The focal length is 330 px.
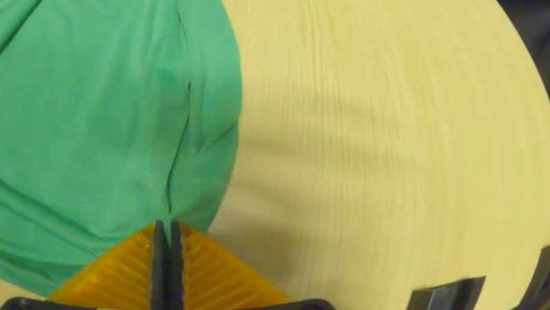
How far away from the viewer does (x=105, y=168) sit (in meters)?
0.158

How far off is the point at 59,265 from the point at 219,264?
0.092 metres

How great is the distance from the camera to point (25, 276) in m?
0.122

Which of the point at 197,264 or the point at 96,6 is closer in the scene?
the point at 197,264

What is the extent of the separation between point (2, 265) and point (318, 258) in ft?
0.575

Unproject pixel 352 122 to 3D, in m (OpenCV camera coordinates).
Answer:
(0.052, -0.022, 0.205)

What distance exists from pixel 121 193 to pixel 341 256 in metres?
0.130

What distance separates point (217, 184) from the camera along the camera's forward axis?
170 mm

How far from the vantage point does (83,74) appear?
174mm

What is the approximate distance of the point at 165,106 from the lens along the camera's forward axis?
17.7cm

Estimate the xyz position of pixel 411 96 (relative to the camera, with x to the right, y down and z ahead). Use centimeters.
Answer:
(10.8, -4.3, 22.5)

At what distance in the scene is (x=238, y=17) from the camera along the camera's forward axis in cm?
21.9

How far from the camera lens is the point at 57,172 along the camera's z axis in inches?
5.88

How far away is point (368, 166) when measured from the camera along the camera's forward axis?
0.196 meters

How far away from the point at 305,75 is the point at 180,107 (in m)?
0.088

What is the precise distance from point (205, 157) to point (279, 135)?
0.154ft

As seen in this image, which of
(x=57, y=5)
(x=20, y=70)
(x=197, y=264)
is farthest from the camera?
(x=57, y=5)

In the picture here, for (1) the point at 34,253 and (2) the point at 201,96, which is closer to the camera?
(1) the point at 34,253

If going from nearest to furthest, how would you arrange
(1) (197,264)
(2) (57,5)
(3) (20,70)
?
(1) (197,264), (3) (20,70), (2) (57,5)

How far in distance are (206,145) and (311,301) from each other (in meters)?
0.117

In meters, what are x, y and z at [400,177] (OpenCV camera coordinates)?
(0.084, 0.020, 0.198)

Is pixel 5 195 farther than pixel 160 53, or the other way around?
pixel 160 53

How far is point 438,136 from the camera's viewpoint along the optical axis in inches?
8.58
